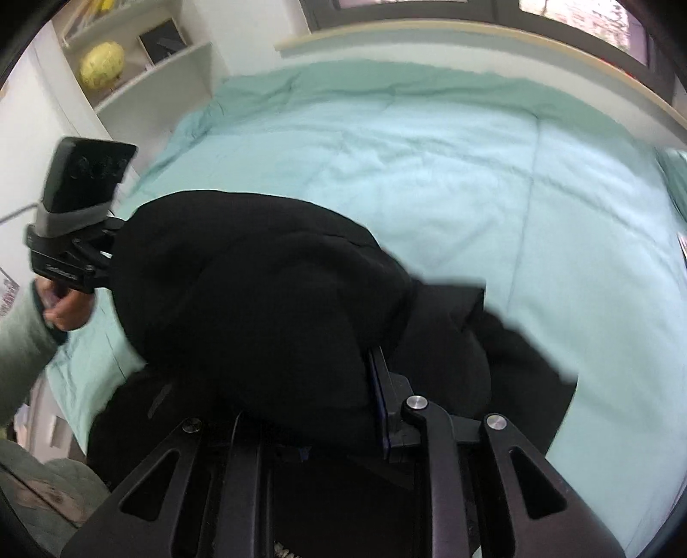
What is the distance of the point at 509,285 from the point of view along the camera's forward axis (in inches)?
11.67

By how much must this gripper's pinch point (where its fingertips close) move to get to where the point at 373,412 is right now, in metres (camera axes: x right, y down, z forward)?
(0.010, 0.004, -0.050)

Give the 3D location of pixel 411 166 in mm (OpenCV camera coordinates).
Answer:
(131, -223, 441)

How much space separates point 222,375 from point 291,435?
0.03 m

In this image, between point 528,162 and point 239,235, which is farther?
point 528,162

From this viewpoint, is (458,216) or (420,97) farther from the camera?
(420,97)

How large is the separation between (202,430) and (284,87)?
0.94 meters

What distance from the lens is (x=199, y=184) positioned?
627 millimetres

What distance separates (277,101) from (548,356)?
0.95 metres

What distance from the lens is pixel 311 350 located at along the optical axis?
3.06 inches

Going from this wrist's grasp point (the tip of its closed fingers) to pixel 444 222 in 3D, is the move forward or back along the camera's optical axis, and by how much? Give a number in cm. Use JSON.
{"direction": "forward", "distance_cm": 24.0}

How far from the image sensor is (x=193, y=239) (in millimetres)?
78

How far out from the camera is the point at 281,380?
0.07 m

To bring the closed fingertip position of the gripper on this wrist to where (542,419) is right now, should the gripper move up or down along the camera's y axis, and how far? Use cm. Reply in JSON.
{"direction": "down", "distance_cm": 5.6}

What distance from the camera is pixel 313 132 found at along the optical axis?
58.3cm

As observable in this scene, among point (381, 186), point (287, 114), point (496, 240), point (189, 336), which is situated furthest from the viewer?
point (287, 114)

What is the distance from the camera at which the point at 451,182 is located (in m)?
0.40

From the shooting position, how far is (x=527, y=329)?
26.3 cm

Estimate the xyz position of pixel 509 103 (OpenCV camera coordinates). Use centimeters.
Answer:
(39.4, -43.1, 41.2)

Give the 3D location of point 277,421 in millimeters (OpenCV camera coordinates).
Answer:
(-19, 41, 72)

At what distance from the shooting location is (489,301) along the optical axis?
295 mm

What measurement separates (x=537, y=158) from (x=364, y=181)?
1.185ft

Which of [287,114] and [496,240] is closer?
[496,240]

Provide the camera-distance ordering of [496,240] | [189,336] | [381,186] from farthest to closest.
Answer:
1. [381,186]
2. [496,240]
3. [189,336]

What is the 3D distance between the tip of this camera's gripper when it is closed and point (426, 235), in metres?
0.29

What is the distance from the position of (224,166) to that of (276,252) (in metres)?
0.71

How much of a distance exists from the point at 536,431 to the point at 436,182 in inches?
15.78
